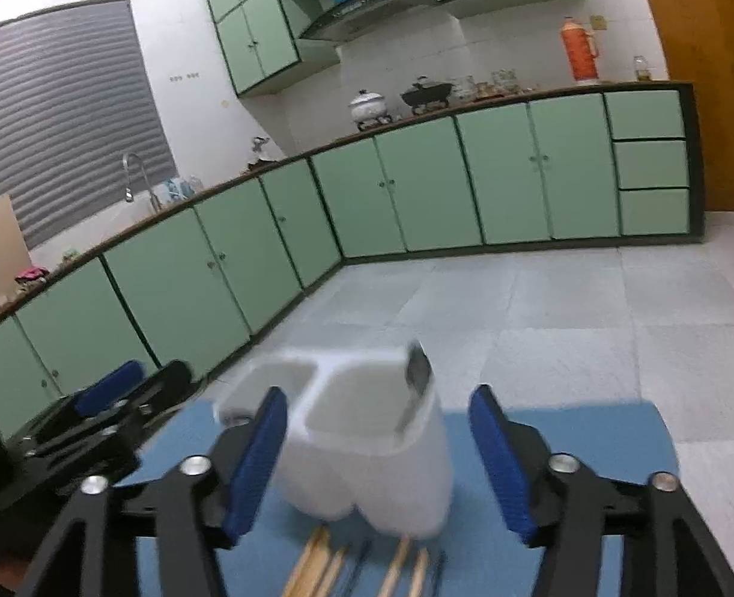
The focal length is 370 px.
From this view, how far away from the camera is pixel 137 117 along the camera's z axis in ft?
5.453

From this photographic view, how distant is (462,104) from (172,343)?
5.589 feet

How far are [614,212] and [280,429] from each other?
182.0 cm

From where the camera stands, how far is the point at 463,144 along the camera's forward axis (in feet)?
5.396

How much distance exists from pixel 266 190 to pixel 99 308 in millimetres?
1062

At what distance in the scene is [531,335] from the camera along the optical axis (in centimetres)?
117.4

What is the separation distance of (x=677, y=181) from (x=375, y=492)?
5.940ft

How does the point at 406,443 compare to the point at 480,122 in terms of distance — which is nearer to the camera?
the point at 406,443

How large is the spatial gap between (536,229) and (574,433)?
1633 millimetres

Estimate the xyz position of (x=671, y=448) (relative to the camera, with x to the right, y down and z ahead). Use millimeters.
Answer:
(245, 122, 202)

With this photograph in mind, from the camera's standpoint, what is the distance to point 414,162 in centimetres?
182.3

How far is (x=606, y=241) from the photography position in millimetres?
1508

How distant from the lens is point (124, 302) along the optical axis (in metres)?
1.234

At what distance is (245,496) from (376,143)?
200.2 cm

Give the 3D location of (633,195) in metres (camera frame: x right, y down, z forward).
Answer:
(1.225, -0.474, 1.323)

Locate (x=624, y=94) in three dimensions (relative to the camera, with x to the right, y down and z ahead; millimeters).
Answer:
(1098, -878, 1113)

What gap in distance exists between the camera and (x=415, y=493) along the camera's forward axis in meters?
0.198

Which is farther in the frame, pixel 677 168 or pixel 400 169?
pixel 400 169

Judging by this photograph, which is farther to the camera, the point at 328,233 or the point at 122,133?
the point at 328,233

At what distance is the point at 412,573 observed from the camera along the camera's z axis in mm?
203

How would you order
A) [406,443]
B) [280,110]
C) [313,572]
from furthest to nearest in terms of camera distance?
[280,110], [313,572], [406,443]

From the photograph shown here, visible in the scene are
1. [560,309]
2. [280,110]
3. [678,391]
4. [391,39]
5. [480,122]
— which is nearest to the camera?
[678,391]

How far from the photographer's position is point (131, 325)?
1253 mm
